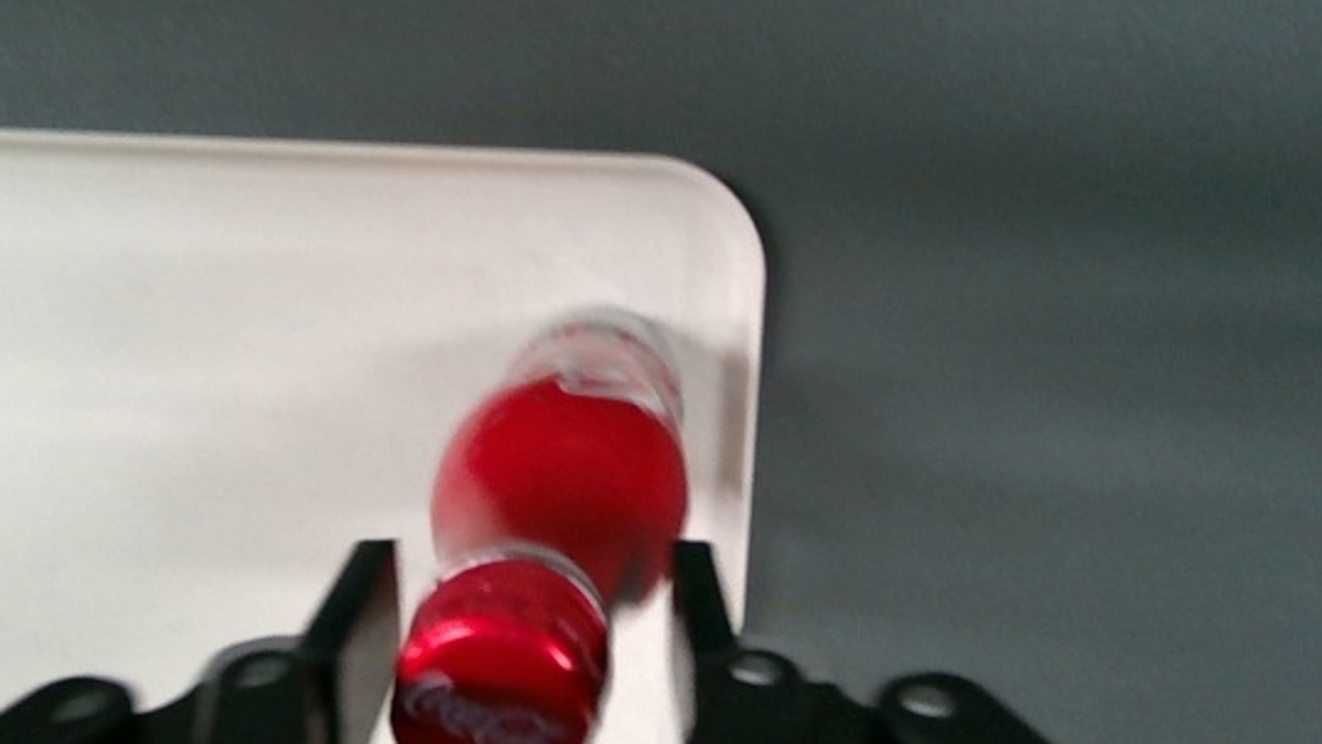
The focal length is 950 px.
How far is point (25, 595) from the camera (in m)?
0.309
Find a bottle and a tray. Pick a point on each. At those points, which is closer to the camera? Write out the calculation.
Bottle: at (559, 497), depth ≈ 17.2 cm
Tray: at (111, 386), depth ≈ 30.1 cm
Compare the depths: 17.2 < 30.1
Closer: bottle
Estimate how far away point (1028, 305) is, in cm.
29.1
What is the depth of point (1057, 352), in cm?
29.2
